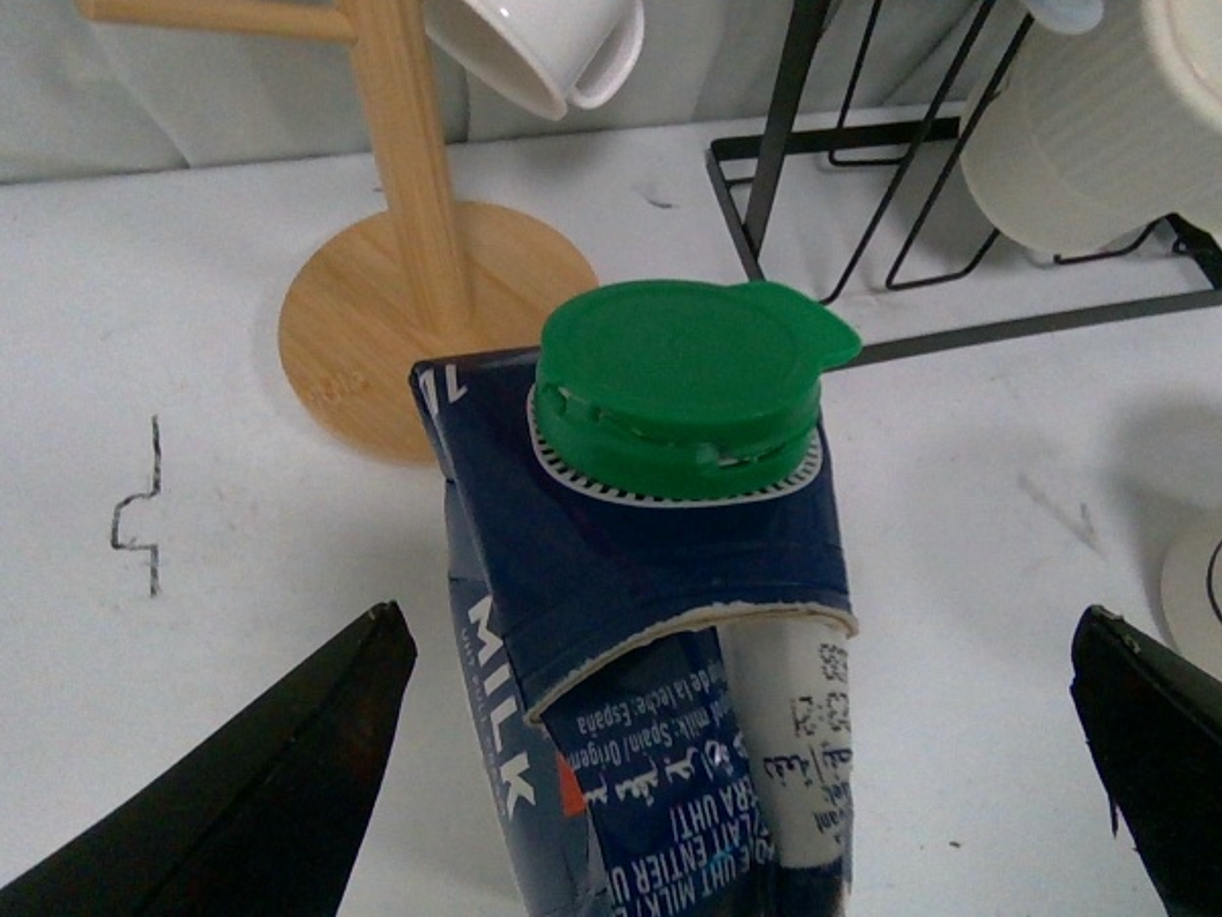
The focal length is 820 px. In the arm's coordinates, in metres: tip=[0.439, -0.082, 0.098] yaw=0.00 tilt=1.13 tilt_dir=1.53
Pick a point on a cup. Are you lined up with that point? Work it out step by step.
Cup: at (536, 15)
Spot straight below the gripper: (722, 611)
Gap right in the picture: about -0.039 m
Gap up in the picture: about 0.172 m
Picture right, in the arm's axes = (cos(yaw), sin(yaw)) = (cos(0.00), sin(0.00)) = (1.000, 0.000)
Picture up, in the arm's axes = (-sin(yaw), cos(yaw)) = (0.000, 1.000)
Move = gap right * picture right + gap up * picture up = -0.039 * (1.000, 0.000) + 0.172 * (0.000, 1.000) = (-0.039, 0.172) m
New position = tip + move = (0.439, -0.082) + (-0.039, 0.172) = (0.400, 0.090) m
Distance to move = sqrt((-0.039)^2 + 0.172^2) = 0.176 m
Lined up (within 0.02 m)? 0.176 >= 0.02, so no
